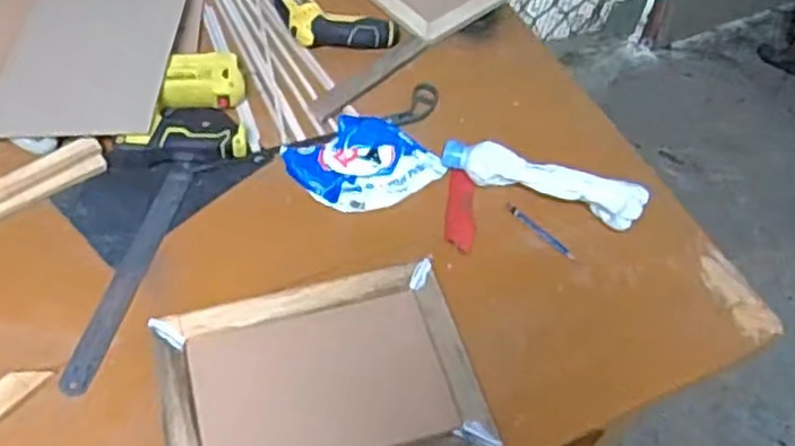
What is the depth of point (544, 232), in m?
0.89
